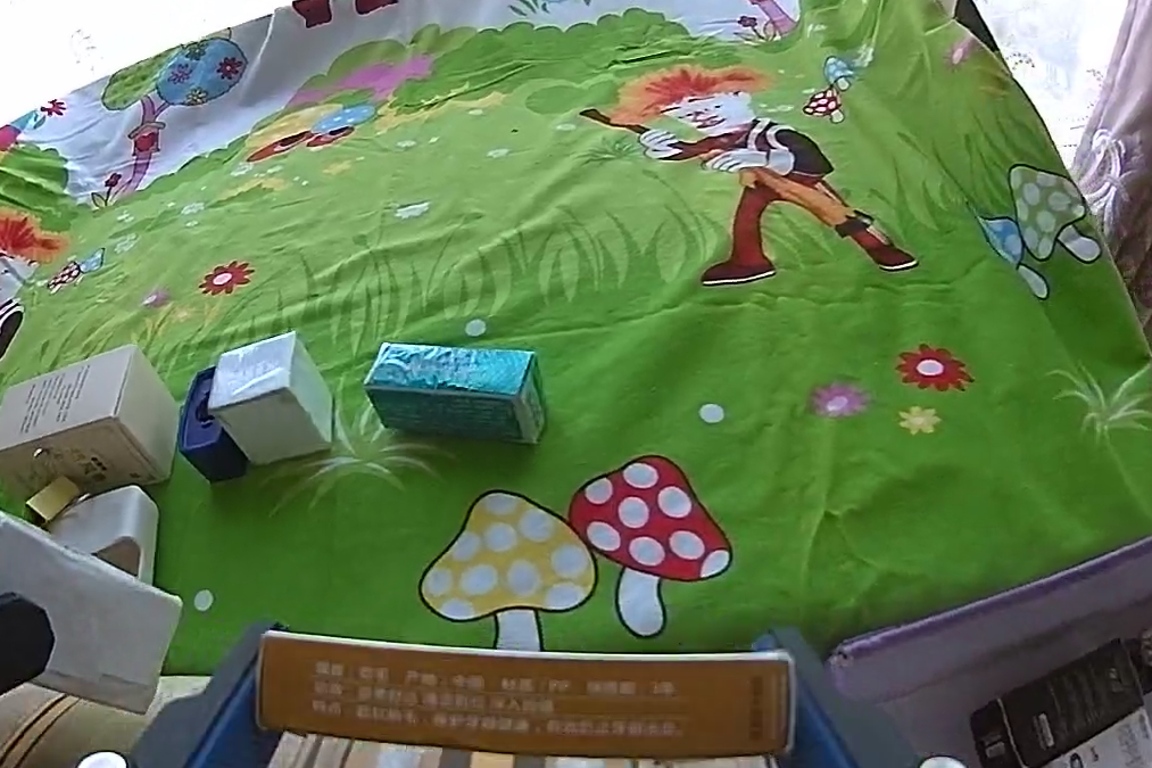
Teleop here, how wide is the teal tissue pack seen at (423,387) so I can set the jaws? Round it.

4 centimeters.

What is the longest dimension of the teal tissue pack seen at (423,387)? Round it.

7 centimeters.

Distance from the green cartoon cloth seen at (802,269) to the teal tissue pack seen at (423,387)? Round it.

20 centimeters.

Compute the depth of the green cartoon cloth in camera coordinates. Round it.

33 centimeters.

